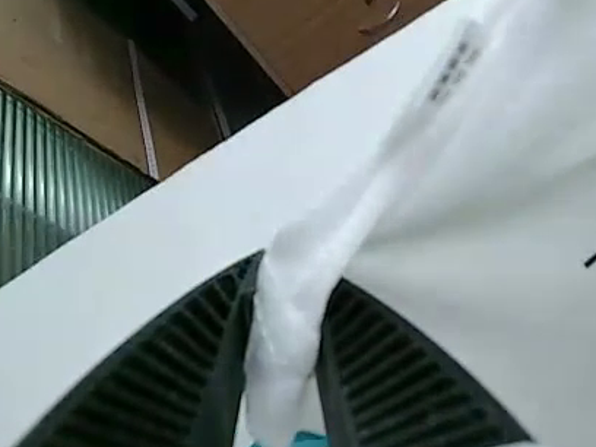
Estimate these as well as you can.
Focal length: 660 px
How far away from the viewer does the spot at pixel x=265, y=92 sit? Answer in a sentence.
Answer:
It's 2.05 meters away.
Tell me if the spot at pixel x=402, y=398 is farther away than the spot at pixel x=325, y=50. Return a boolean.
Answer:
false
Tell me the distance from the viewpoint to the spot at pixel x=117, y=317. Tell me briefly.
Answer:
Roughly 0.49 meters.
